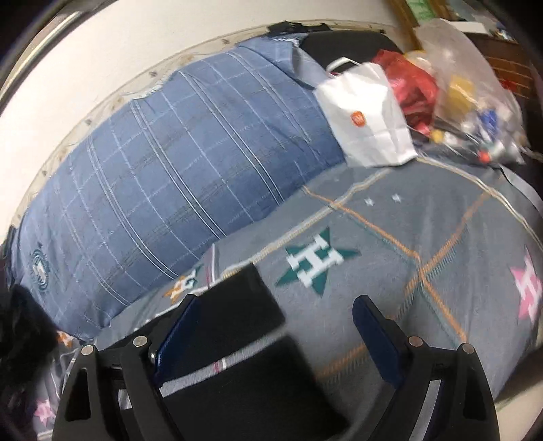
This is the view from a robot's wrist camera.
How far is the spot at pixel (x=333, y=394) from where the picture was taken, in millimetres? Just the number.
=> 133
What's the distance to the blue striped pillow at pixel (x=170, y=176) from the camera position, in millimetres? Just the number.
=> 406
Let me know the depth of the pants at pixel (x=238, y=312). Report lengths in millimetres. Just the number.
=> 248
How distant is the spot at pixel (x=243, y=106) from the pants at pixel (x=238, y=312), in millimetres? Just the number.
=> 439
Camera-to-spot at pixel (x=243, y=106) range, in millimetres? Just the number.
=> 419
